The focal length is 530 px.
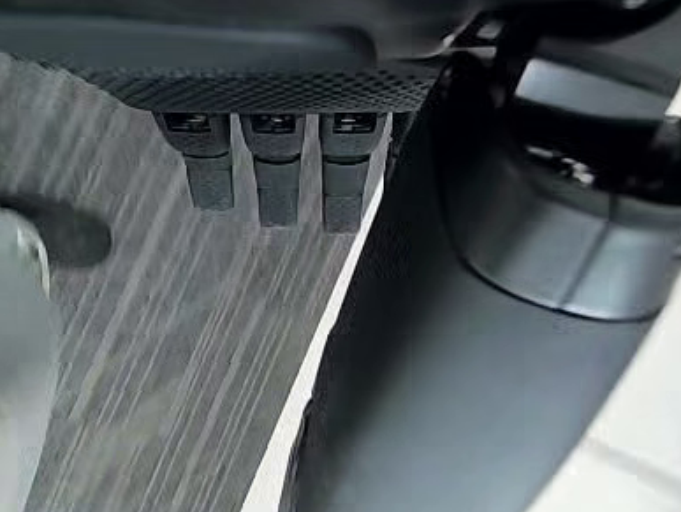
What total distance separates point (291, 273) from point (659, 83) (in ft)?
2.124

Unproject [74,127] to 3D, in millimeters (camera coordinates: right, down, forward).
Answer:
(-266, -128, 521)

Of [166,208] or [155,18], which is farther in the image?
[166,208]

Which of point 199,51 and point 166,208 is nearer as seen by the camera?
point 199,51

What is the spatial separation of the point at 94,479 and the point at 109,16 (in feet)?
2.322

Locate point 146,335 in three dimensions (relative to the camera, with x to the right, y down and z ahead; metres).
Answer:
(-0.225, 0.092, 0.626)

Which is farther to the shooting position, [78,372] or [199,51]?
[78,372]

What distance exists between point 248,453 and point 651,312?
0.745m

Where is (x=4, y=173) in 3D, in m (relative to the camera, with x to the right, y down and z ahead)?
(-0.326, -0.080, 0.506)

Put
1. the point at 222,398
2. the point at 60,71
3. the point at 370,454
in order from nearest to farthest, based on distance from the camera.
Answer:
1. the point at 370,454
2. the point at 60,71
3. the point at 222,398

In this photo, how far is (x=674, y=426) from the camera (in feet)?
1.276

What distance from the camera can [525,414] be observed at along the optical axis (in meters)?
0.069

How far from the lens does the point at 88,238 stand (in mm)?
558

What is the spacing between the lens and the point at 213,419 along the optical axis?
703 millimetres

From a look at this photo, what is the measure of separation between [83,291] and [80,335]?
0.165 feet

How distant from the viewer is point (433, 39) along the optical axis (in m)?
0.066

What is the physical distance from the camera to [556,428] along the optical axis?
71 mm

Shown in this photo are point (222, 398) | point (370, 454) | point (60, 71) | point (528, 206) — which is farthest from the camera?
point (222, 398)

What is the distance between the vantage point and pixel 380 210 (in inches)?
2.84

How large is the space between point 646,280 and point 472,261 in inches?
0.73

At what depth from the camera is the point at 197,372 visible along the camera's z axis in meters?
0.672

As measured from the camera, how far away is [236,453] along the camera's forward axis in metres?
0.735

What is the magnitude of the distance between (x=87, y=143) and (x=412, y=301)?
548 millimetres
